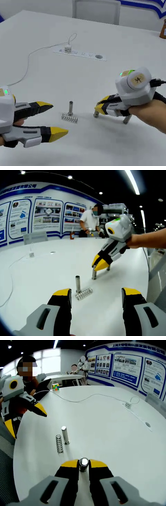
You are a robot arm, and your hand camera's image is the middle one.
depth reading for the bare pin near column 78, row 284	7.1 inches
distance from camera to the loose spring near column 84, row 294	7.3 inches
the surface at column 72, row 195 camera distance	78.9 inches
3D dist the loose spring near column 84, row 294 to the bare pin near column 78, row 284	1.4 inches
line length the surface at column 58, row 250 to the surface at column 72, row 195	98.2 inches
